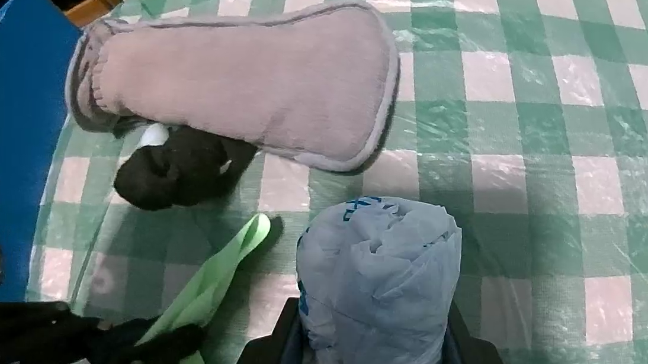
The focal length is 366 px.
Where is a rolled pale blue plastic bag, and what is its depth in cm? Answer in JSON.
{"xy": [378, 302], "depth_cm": 8.2}
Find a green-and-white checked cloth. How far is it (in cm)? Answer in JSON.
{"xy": [591, 130], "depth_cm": 18.3}
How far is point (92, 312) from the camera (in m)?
0.184
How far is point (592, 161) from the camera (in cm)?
17.9
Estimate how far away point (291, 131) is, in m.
0.172
